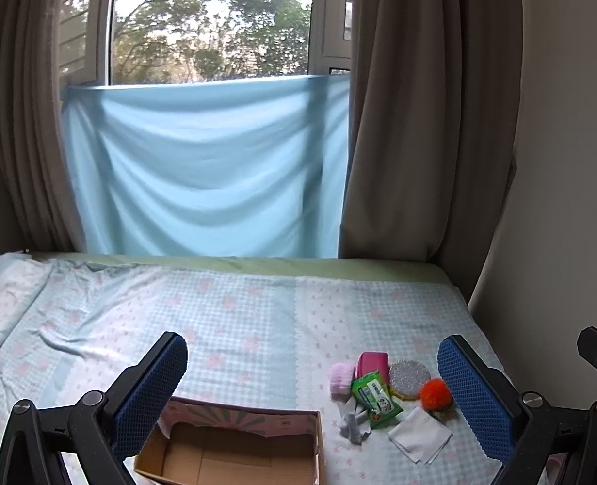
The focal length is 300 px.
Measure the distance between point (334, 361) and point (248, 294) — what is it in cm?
33.8

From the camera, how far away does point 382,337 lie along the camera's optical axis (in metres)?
0.75

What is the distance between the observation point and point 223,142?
1086 millimetres

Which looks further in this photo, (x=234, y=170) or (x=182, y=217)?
(x=182, y=217)

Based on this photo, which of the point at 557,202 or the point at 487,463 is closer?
the point at 487,463

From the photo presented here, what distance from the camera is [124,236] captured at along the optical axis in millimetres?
1281

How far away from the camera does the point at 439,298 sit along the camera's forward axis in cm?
87.2

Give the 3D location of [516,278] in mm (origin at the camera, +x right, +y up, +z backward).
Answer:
(718, -116, -795)

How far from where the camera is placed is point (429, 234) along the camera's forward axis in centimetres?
98.3

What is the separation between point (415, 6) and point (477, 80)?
0.31 m

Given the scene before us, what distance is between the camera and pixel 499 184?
0.84 m

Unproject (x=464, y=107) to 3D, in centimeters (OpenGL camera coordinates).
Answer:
(53.0, 44.3, -78.8)

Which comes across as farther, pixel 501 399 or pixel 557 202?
pixel 557 202

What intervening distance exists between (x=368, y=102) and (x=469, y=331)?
28.96 inches

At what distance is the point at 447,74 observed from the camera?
28.30 inches

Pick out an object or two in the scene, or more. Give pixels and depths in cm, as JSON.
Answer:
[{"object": "orange pom-pom", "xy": [433, 393], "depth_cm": 53.9}, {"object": "dark pink pouch", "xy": [372, 362], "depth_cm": 64.0}, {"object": "bed", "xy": [241, 303], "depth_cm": 85.7}, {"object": "blue cloth", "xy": [207, 163], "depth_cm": 112.1}, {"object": "cardboard box", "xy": [236, 459], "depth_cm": 46.0}, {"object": "round sparkly sponge", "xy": [409, 377], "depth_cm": 61.4}]

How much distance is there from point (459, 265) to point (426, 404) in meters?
0.65

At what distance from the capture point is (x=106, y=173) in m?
1.12
